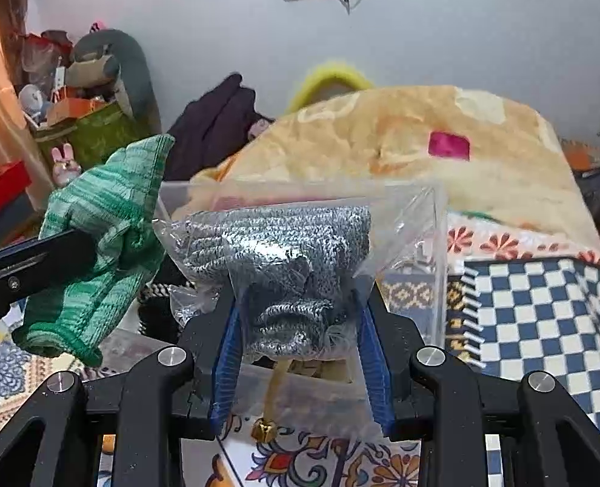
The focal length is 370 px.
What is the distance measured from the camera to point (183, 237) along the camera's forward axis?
128 millimetres

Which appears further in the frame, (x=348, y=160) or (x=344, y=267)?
(x=348, y=160)

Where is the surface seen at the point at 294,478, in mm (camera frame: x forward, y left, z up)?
(177, 2, -130)

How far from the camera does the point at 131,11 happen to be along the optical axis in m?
1.44

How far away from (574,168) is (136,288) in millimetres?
1495

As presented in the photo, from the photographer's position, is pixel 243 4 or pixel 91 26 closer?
pixel 243 4

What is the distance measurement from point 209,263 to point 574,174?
4.785 feet

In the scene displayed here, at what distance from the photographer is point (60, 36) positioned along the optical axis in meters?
1.45

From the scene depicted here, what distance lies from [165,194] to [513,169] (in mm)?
588

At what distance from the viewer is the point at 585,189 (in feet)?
3.57

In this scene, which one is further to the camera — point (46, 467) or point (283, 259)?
point (283, 259)

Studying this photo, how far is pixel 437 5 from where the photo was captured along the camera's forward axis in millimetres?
1173

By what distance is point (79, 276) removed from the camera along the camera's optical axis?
133 mm

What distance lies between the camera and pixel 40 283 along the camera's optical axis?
119 millimetres

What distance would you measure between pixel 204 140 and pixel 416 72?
3.199 feet

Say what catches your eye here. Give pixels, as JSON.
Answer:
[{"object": "clear bin", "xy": [423, 243]}]

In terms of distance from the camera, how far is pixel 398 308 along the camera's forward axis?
0.26m

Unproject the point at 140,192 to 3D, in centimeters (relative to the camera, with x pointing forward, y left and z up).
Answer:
(14.2, 6.5, 1.9)
